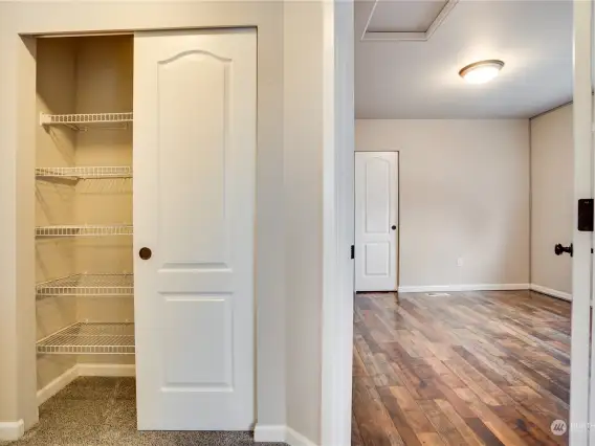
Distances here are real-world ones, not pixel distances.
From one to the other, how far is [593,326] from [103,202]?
2.69 metres

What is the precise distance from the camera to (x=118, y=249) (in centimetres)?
249

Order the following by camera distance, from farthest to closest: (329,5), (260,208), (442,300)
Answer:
(442,300)
(260,208)
(329,5)

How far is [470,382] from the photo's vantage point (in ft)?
8.01

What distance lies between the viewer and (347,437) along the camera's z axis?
1591 mm

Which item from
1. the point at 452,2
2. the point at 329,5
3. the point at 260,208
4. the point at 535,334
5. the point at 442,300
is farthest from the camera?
the point at 442,300

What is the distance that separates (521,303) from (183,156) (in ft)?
15.4

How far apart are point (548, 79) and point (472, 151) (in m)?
1.58

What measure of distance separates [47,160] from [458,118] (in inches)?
208

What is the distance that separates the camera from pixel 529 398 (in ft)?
7.31

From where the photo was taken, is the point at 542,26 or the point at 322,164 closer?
the point at 322,164

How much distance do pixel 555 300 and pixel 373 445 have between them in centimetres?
432

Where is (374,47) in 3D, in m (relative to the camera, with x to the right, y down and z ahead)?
(0.68, -1.56, 3.17)

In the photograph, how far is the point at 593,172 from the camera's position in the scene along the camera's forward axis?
100cm

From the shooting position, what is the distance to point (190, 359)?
6.27ft

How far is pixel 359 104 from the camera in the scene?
4709mm

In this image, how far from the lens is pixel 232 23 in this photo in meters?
1.86

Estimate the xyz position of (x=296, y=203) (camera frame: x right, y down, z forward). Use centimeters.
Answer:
(0, -10, 178)

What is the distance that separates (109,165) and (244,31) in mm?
1339

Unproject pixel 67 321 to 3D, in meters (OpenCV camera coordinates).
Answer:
(-1.58, 0.68, 2.43)

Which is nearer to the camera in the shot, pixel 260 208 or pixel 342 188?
pixel 342 188

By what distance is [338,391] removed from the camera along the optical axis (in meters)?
1.56

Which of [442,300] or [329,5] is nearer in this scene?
[329,5]
